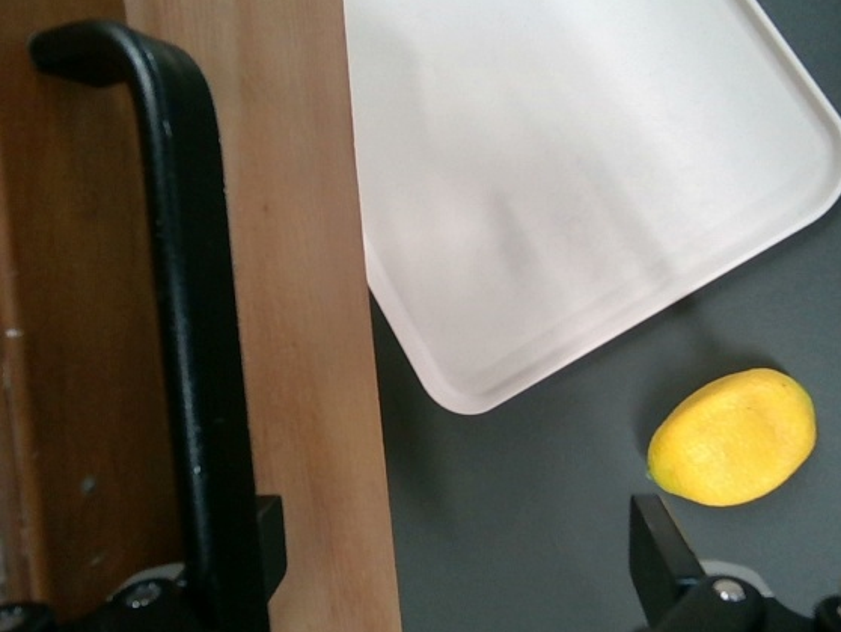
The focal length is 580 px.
What's the fingertip-to-target distance if the target is the handle? Answer in millimetres. No need to be exact. -> 85 millimetres
If I wanted my jaws lined up with the lemon, how far would I slide sideways? Answer in millimetres. No need to be exact. -> 125 millimetres to the right
After a 62 millimetres push forward along its pointing axis, is the end effector still shy of the lemon? True or false? -> True
